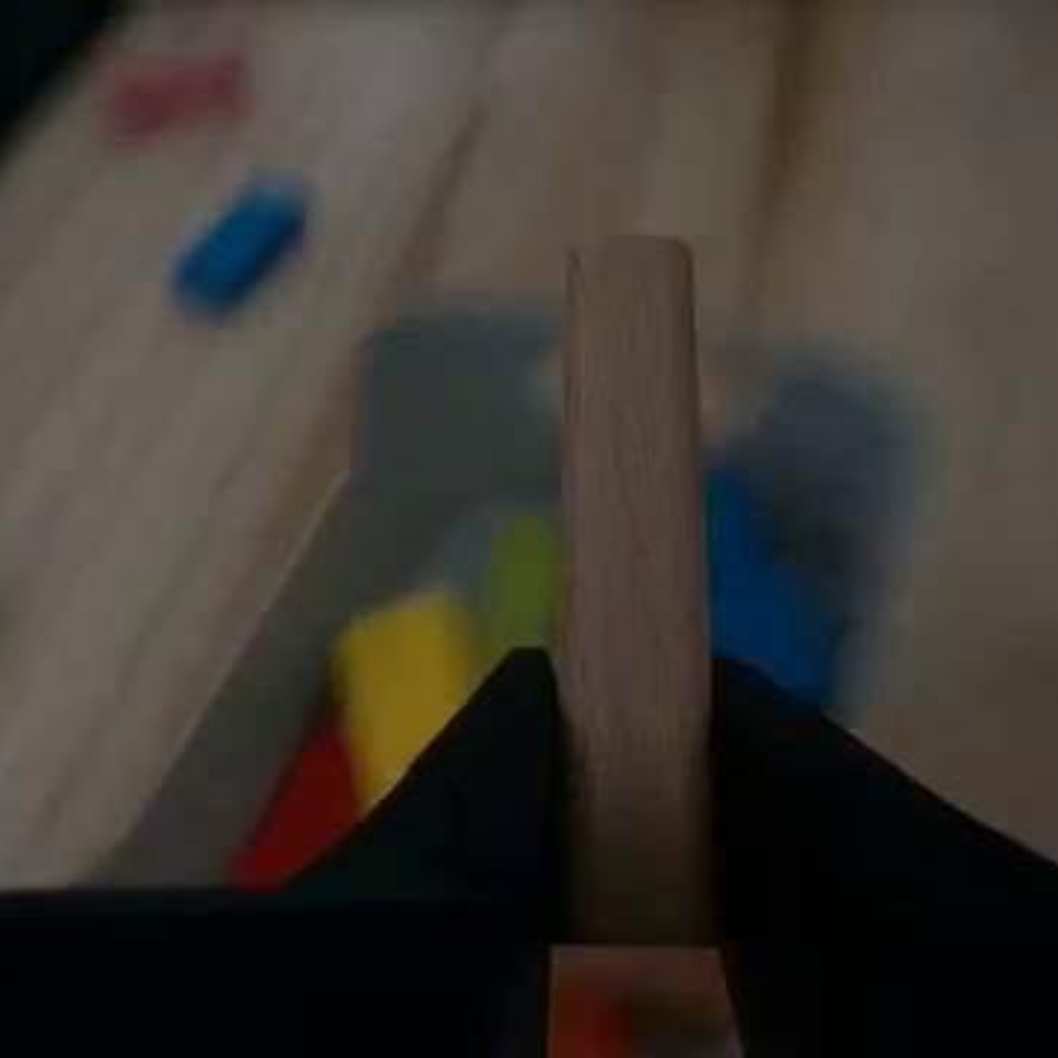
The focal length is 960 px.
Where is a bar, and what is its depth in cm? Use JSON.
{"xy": [627, 559], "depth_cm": 9.5}
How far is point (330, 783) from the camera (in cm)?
23.3
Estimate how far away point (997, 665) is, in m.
0.25
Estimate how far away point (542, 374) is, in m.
0.23
